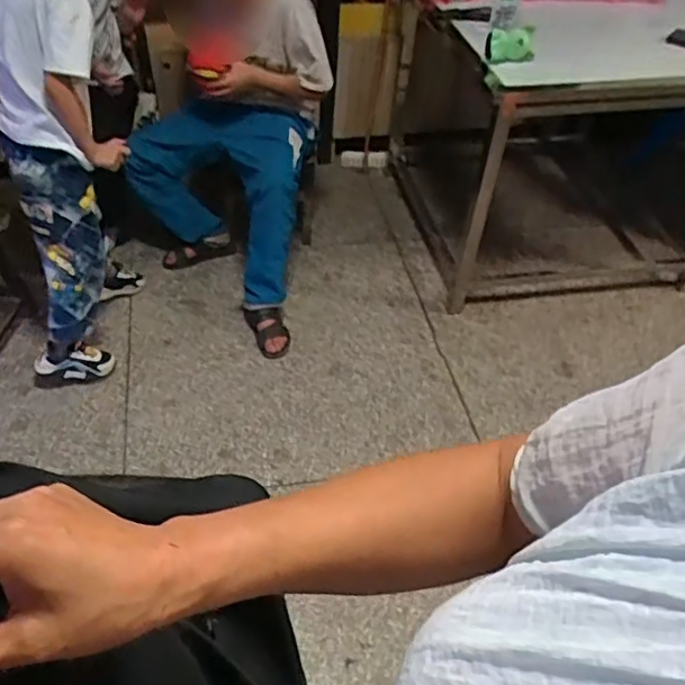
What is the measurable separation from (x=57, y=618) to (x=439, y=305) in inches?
74.99

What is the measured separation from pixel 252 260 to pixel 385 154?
3.523ft

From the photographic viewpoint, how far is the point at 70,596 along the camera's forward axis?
259mm

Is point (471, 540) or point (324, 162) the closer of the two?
point (471, 540)

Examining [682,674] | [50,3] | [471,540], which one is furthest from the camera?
[50,3]

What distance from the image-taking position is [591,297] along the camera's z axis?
2137 mm

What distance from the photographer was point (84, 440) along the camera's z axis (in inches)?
62.53

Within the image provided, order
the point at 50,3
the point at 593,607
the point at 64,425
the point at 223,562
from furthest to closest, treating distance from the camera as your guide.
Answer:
the point at 64,425
the point at 50,3
the point at 223,562
the point at 593,607

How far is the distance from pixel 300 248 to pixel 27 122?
99.7 cm

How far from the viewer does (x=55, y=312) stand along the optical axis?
5.332ft

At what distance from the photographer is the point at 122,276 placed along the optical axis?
79.68 inches

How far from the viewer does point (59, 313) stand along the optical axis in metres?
1.63

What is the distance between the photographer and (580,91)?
1.69 m

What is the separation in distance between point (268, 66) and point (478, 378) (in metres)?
1.05

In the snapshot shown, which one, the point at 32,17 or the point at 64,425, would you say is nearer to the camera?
the point at 32,17

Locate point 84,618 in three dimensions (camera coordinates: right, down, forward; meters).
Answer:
(-0.109, 0.116, 0.262)

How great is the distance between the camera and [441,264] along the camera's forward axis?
2223 mm

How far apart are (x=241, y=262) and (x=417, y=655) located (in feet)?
6.36

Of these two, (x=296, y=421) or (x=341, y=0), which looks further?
(x=341, y=0)

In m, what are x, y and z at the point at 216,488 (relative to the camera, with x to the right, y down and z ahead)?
(-0.109, 0.126, 0.551)

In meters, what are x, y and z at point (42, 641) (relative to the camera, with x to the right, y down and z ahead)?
(-0.125, 0.125, 0.257)

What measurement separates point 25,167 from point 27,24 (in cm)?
28.5

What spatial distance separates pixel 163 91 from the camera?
2176 millimetres
